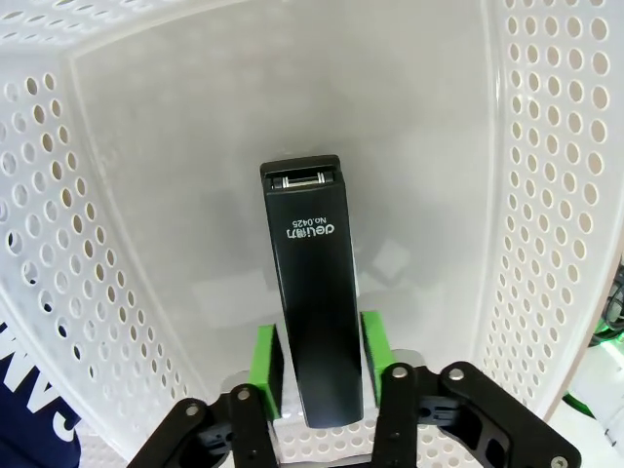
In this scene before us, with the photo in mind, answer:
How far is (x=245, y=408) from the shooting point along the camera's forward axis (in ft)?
0.317

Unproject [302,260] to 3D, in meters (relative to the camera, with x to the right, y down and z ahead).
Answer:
(-0.004, 0.007, 0.123)

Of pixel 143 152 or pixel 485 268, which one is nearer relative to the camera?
pixel 143 152

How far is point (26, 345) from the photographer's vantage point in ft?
0.295

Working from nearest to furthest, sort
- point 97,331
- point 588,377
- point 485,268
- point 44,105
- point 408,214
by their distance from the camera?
point 44,105 → point 97,331 → point 408,214 → point 485,268 → point 588,377

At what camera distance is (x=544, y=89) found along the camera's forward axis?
0.359ft

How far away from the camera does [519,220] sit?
0.151 m

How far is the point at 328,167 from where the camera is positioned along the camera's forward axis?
122mm

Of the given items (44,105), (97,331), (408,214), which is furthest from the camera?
(408,214)

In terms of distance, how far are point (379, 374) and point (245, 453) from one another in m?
0.051

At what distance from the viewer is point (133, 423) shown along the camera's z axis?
13.3 cm

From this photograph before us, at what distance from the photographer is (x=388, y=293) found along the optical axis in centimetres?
18.5

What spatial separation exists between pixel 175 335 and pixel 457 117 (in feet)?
0.602

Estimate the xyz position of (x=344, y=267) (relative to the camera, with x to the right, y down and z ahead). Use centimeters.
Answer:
(1.1, 1.0, 12.5)

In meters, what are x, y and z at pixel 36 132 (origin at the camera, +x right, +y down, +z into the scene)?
(-0.102, -0.040, 0.098)

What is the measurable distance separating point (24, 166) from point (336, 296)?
124mm

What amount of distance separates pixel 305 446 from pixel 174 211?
7.26 inches

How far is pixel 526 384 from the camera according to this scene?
0.164 meters

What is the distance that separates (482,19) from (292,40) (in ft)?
0.275

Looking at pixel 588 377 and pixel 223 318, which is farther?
pixel 588 377

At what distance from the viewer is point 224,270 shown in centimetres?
16.7

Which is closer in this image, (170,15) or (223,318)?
(170,15)

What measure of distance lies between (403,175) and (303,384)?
0.100m
